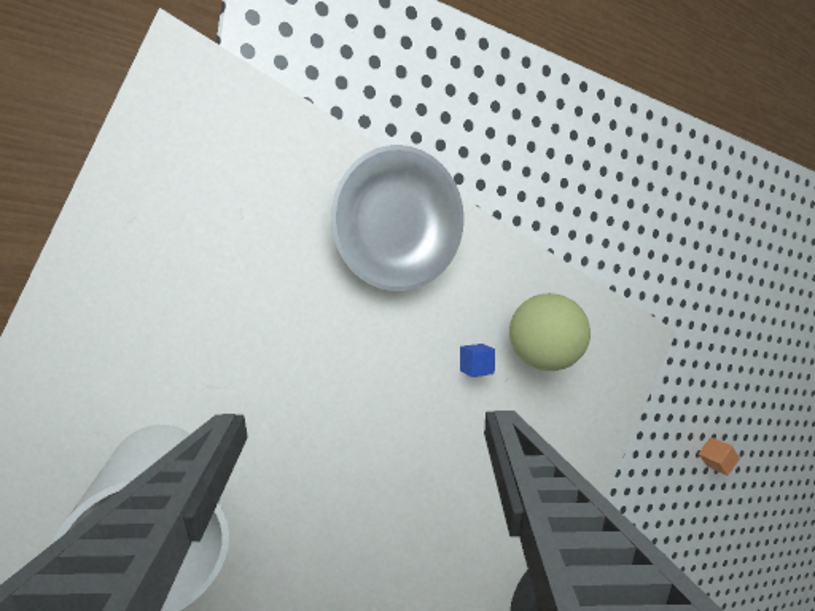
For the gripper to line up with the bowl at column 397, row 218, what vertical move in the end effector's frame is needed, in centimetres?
up 0.6 centimetres

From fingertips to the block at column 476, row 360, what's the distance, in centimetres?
roughly 22.4 centimetres

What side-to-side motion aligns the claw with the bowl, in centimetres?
right 0.6 centimetres

